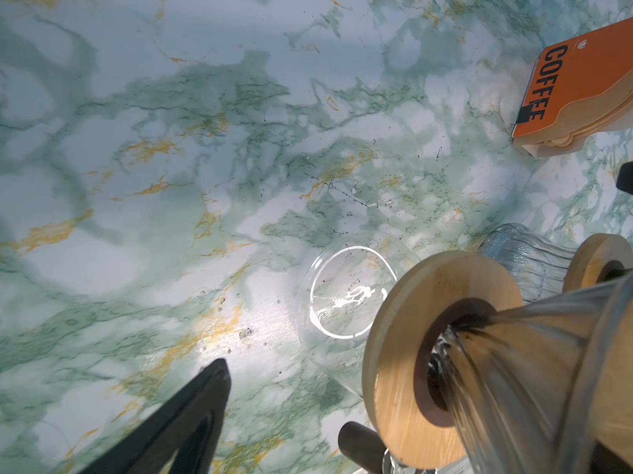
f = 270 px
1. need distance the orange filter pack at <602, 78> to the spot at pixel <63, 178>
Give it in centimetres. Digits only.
42.6
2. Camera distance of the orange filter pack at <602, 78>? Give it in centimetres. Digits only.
20.3
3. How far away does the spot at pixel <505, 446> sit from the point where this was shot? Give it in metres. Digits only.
0.072
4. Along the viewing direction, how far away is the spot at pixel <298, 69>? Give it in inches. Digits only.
7.9
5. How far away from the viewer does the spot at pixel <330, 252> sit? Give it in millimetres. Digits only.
229
